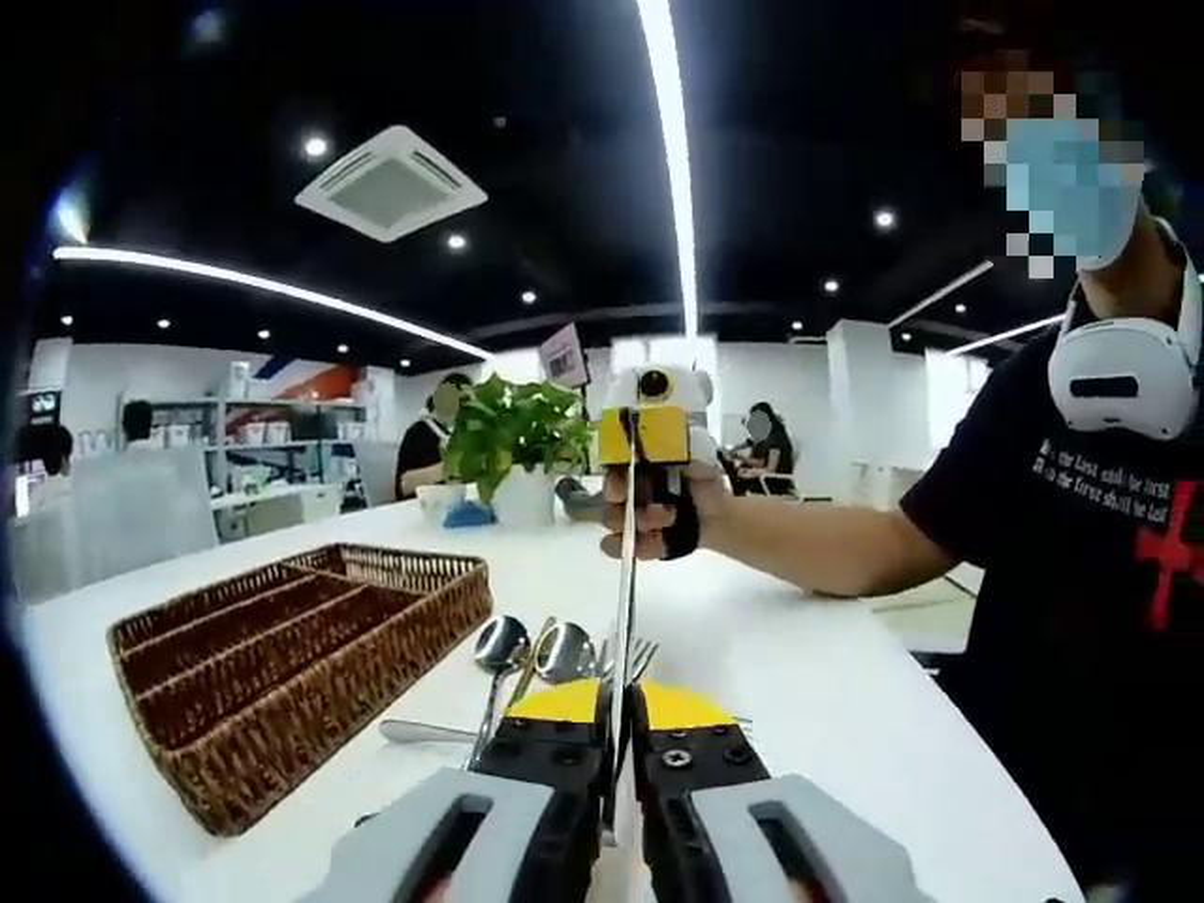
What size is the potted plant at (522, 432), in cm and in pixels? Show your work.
True size: about 27.3 cm
Edges: (495, 510), (541, 383)
Apparent size = sqrt((541 - 495)^2 + (510 - 383)^2) = 135 px
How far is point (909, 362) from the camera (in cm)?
326.5
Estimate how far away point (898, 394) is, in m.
3.286
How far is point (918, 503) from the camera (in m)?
0.319
